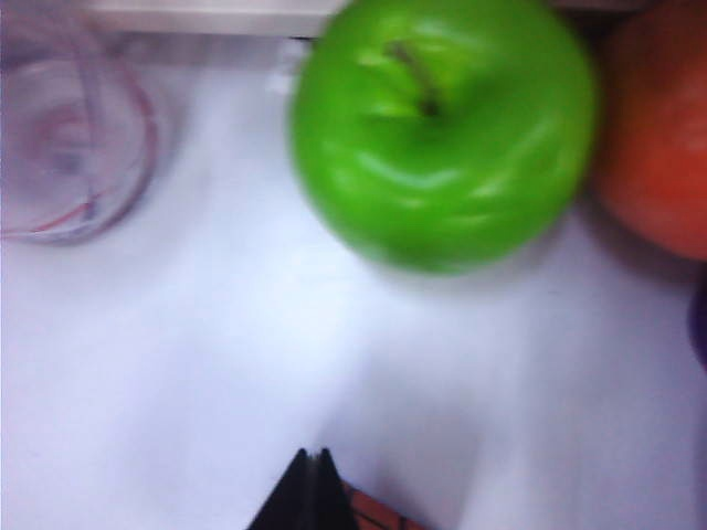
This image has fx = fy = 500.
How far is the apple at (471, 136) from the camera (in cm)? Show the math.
Actual size ≈ 7.4 cm
Edge pixels: (291, 136), (593, 136)
Size in the image = 593 - 291 = 302 px
Depth = focal length · actual size / size in the image = 500 · 7.4 / 302 = 12.3 cm
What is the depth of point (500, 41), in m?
0.12
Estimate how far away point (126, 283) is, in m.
0.19
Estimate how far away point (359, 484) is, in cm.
17.4
